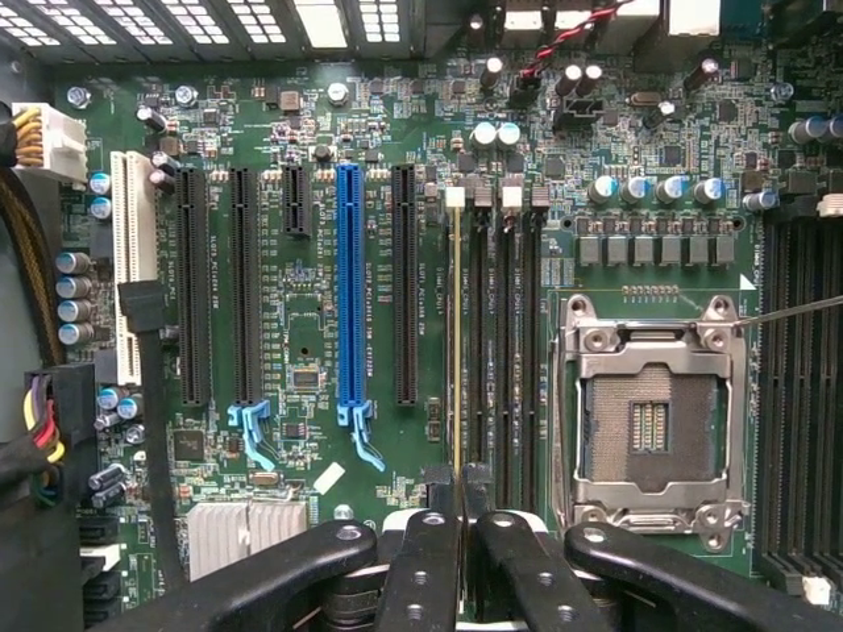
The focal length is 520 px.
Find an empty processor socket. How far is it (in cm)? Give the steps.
Position in the image: (646, 421)
Opposite edges: (648, 321), (650, 531)
Size in pixels = sqrt((650 - 648)**2 + (531 - 321)**2) = 210 px
True size ~ 8.3 cm
Distance = focal length * true size / size in pixels = 520 * 8.3 / 210 = 20.6 cm
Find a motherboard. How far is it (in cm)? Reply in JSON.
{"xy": [306, 477], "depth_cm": 20.6}
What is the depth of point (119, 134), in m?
0.199
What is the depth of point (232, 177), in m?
0.192
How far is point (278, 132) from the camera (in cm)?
19.9
